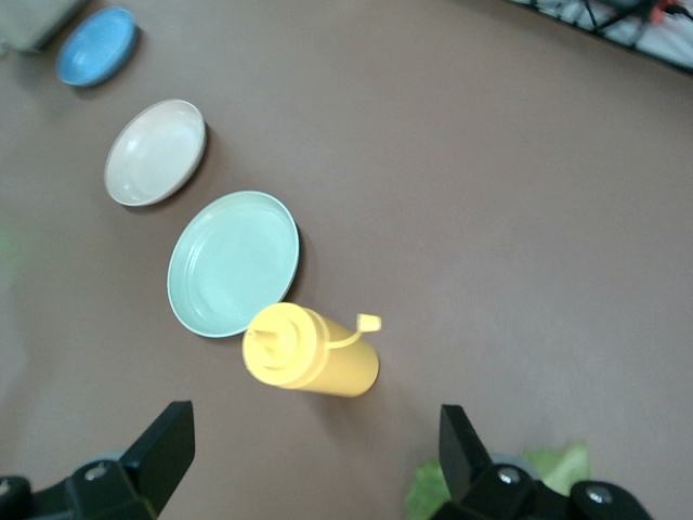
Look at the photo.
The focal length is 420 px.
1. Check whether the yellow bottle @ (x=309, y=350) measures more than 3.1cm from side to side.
Yes.
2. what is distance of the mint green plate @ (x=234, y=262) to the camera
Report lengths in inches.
21.8
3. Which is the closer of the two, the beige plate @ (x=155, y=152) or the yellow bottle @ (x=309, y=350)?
yellow bottle
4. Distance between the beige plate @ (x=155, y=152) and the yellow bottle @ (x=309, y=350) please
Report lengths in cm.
55.0
